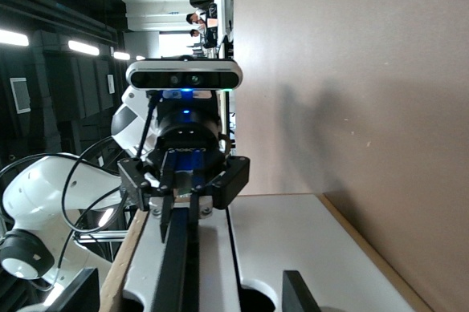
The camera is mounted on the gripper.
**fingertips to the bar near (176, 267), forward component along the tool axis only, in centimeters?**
Approx. 1.4 centimeters

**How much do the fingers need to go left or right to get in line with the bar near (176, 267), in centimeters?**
Left 1.1 centimeters

